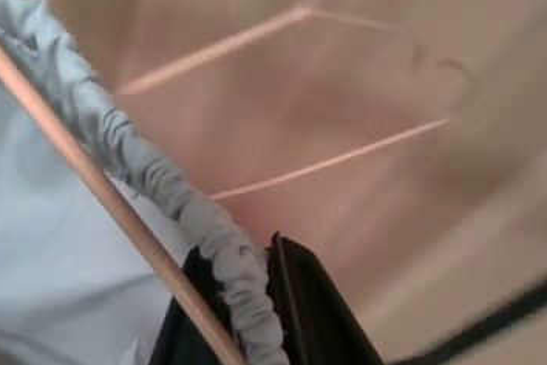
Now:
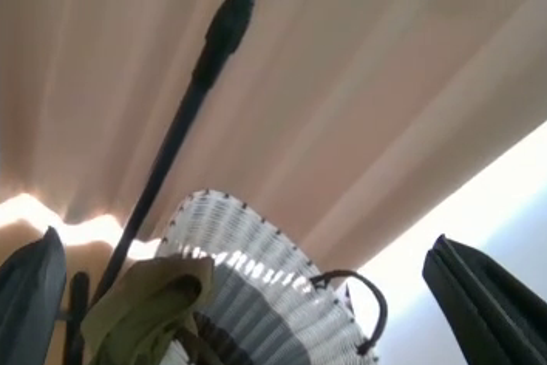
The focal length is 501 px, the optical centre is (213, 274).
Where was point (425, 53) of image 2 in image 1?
out of view
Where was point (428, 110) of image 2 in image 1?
out of view
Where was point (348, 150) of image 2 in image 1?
out of view
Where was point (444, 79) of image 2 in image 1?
out of view
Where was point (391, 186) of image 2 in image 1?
out of view
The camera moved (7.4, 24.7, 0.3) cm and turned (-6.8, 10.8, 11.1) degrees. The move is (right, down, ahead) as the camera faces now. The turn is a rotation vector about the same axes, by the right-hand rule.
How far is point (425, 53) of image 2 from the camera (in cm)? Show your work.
Match in image 1: out of view, so can't triangulate
Depth ≈ 85.5 cm
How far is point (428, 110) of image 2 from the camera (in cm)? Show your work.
Match in image 1: out of view, so can't triangulate
Depth ≈ 94.6 cm
